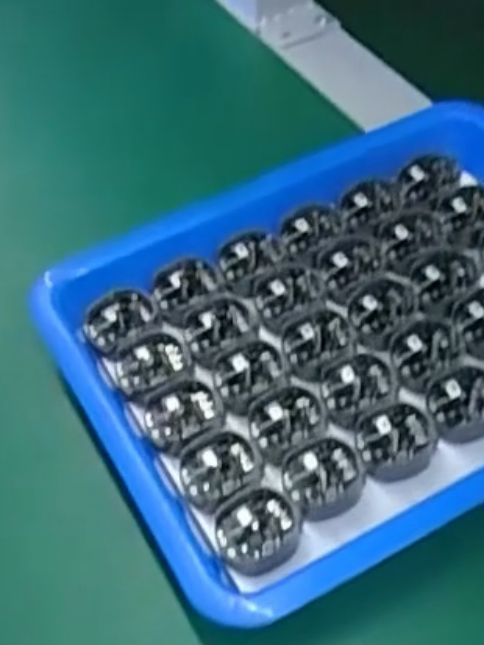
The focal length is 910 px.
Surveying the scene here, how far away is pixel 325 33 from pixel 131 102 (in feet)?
0.59

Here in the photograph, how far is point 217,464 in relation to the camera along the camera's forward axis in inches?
12.31

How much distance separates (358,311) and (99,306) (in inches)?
4.00

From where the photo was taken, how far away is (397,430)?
1.029ft

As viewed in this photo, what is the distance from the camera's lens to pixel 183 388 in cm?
33.3

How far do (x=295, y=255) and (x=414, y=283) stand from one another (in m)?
0.05

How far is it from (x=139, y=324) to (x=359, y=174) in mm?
117

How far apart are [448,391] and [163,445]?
0.342 feet

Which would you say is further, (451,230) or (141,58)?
(141,58)

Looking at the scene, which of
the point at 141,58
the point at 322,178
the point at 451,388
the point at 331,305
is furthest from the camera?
the point at 141,58

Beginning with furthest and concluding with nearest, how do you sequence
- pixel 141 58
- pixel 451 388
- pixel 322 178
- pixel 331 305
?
pixel 141 58 > pixel 322 178 > pixel 331 305 > pixel 451 388

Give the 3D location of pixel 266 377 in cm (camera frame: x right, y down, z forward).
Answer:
(0.9, 2.0, 33.5)

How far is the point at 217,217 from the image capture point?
1.231 feet

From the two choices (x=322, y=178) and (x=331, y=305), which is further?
(x=322, y=178)

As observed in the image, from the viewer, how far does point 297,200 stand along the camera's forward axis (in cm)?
38.9

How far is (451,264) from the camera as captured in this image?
0.36 m

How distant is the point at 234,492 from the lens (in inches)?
12.01

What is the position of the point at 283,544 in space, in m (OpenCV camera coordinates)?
(0.013, 0.072, 0.291)

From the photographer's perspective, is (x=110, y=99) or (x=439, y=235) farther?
(x=110, y=99)

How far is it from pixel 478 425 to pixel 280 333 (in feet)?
0.27

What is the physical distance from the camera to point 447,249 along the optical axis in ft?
1.22

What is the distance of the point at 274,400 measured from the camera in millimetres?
327

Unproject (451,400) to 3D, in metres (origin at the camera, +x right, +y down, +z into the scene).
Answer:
(0.075, 0.028, 0.319)
